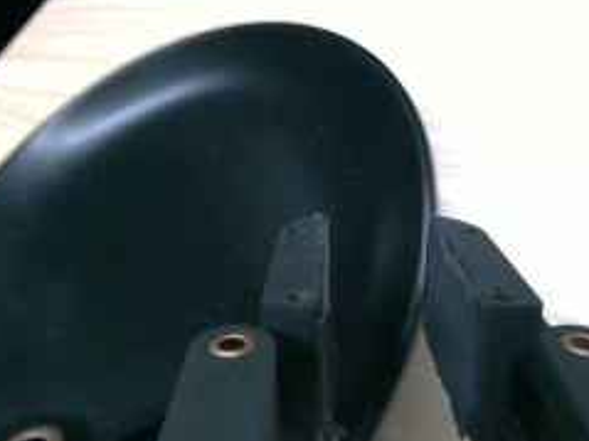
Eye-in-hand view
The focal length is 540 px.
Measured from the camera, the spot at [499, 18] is 8.8 inches away.
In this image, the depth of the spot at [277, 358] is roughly 2.7 inches.
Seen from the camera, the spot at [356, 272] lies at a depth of 6.6 inches.
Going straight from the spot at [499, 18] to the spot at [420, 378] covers 6.1 inches.
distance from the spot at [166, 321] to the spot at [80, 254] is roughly 2.2 inches
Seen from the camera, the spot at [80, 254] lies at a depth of 9.0 inches.
